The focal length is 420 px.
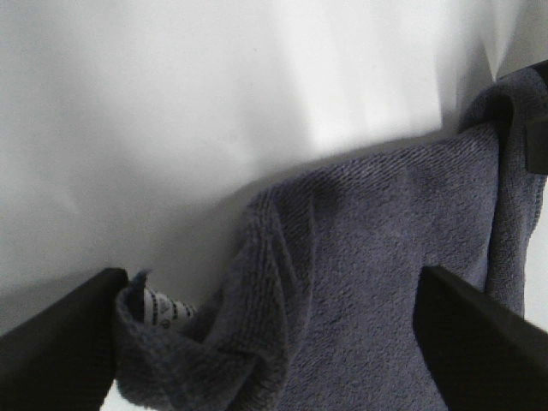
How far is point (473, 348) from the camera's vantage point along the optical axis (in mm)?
92

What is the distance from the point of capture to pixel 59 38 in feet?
0.36

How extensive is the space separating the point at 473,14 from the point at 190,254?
0.584ft

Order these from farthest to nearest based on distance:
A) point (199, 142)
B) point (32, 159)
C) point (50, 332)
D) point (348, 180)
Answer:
point (348, 180) > point (199, 142) > point (32, 159) > point (50, 332)

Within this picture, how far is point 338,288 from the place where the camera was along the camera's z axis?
173 millimetres

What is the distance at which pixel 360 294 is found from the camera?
18.1cm

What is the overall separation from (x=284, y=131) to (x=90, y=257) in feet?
0.25

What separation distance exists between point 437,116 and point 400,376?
127 mm

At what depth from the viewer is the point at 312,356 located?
17.0cm

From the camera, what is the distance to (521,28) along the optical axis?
235 millimetres

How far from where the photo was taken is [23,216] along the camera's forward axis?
0.11 meters

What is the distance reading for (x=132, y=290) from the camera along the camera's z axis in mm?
118

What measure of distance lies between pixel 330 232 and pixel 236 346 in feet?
0.21

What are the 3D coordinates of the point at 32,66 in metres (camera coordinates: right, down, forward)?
(-0.060, -0.030, 0.107)

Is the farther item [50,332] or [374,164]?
[374,164]

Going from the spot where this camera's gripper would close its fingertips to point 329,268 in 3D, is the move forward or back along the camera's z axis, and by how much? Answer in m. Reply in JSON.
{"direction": "forward", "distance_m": 0.048}

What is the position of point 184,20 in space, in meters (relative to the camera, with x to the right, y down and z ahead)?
(-0.026, -0.050, 0.128)

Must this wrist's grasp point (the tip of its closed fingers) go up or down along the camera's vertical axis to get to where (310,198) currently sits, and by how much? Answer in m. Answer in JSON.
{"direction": "up", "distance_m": 0.027}

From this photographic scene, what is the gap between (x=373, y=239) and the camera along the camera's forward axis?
180 millimetres

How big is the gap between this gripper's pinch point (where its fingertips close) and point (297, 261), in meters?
0.03

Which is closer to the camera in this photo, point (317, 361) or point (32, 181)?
point (32, 181)

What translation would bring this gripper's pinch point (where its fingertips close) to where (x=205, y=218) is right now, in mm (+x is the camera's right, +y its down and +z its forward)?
(-22, -21, 21)

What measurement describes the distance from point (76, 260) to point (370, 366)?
137 millimetres

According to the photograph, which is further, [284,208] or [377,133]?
[377,133]

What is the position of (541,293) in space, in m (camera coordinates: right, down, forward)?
(0.191, 0.076, 0.303)

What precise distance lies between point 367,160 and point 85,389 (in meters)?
0.12

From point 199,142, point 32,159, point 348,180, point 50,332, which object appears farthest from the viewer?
point 348,180
